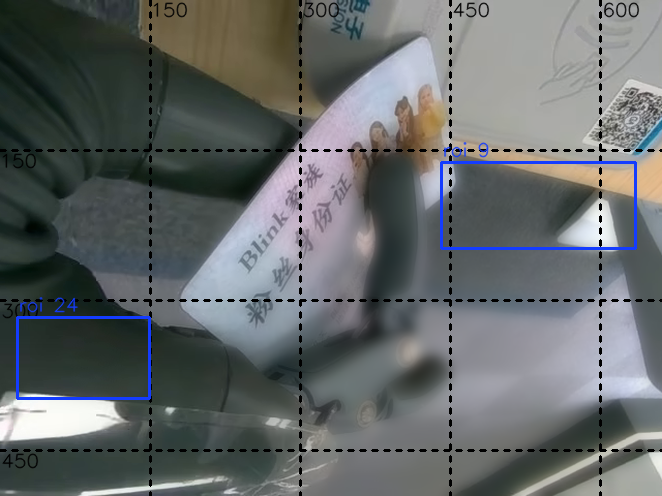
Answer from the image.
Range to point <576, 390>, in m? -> 1.92 meters
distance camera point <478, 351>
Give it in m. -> 1.65 meters
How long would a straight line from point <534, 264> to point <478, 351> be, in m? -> 0.50 meters
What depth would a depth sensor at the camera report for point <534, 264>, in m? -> 1.30 meters
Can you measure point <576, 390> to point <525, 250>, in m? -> 1.07 meters
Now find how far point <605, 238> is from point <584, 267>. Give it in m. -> 0.15 meters
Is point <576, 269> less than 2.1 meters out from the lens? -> Yes
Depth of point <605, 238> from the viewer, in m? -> 1.19 meters
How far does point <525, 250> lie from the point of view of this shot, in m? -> 1.25 meters
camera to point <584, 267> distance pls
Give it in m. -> 1.31 meters
